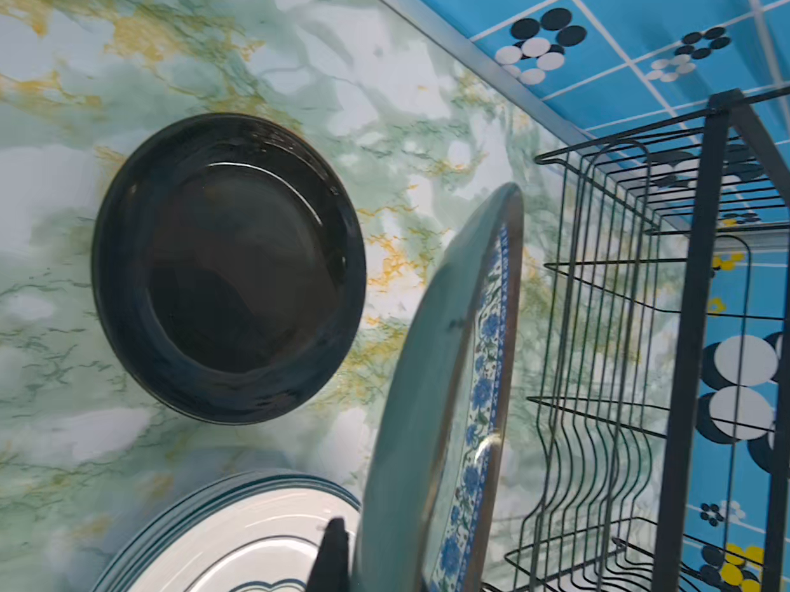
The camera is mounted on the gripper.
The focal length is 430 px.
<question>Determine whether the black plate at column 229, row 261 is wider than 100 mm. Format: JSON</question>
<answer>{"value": true}</answer>
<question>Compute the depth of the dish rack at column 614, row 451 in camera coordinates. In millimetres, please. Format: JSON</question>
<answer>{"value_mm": 545}</answer>
